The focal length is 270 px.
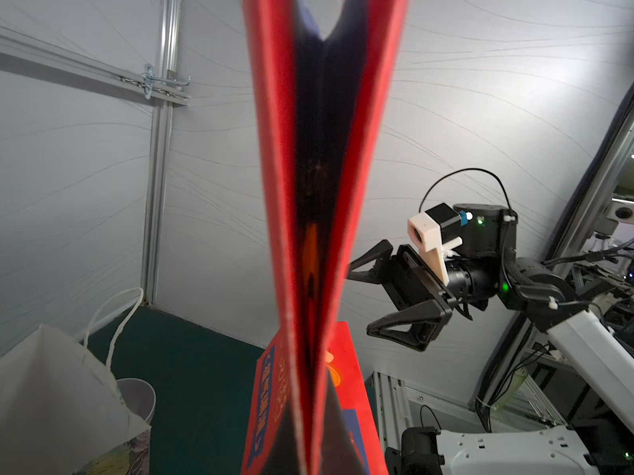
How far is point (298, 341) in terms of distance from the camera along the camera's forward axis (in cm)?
6.7

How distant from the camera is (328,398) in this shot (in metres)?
0.076

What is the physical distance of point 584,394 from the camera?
426mm

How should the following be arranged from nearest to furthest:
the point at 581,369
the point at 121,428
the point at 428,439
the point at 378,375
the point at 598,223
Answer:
1. the point at 121,428
2. the point at 581,369
3. the point at 428,439
4. the point at 598,223
5. the point at 378,375

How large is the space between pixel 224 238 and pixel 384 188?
45.2 cm

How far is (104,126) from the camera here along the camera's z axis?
54.6 cm

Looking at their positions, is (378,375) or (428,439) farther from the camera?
(378,375)

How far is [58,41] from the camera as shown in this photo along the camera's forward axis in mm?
423

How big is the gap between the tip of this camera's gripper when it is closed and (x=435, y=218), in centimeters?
25.4

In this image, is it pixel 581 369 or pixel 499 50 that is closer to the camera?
pixel 581 369

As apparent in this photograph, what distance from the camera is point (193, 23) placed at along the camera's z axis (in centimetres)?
63.1

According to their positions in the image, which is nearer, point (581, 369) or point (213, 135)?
point (581, 369)

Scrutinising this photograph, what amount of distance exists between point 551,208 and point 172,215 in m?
0.962

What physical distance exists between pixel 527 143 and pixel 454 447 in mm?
586

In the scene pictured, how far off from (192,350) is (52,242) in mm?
372

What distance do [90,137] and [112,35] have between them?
0.195m

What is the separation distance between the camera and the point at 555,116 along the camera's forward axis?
0.570 metres

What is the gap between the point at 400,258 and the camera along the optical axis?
1.197 feet

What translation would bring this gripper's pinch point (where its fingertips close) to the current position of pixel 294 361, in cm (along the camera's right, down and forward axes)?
(-0.3, -2.0, -3.2)

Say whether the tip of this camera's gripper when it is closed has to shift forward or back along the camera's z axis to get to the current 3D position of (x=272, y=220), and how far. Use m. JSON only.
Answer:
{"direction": "back", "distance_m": 0.039}

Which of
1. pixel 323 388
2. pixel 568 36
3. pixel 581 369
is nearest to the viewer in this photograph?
pixel 323 388

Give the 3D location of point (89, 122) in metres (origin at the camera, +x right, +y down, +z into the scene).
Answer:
(-0.458, -0.217, 0.515)

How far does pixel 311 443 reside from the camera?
0.211ft

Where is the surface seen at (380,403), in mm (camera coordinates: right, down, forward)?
(160, 399, 700)

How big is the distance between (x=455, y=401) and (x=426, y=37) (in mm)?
881

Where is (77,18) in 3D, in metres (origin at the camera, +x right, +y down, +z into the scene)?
(-0.419, -0.358, 0.440)

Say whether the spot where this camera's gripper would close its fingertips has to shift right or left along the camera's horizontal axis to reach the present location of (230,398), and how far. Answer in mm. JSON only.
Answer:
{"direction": "left", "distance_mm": 190}
